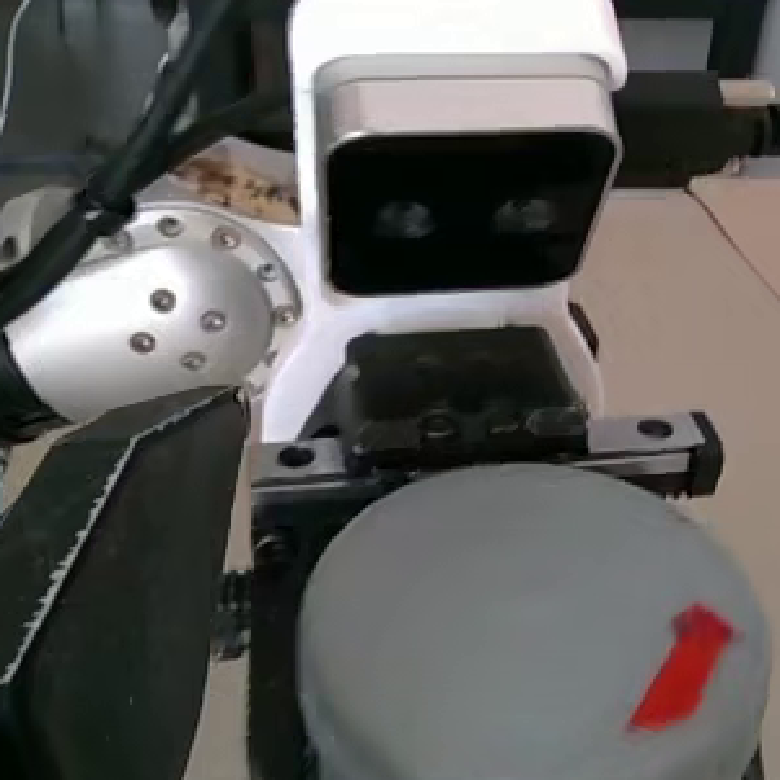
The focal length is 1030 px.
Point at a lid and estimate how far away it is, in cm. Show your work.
Position in the image: (532, 641)
Opposite edges: (300, 628), (763, 713)
Span in pixels = √((763 - 300)² + (713 - 628)²) = 471 px
True span ≈ 4.1 cm
Distance = focal length · true span / span in pixels = 1030 · 4.1 / 471 = 9.0 cm
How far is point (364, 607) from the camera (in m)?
0.093
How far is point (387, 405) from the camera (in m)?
0.143
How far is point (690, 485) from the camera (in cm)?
15.7
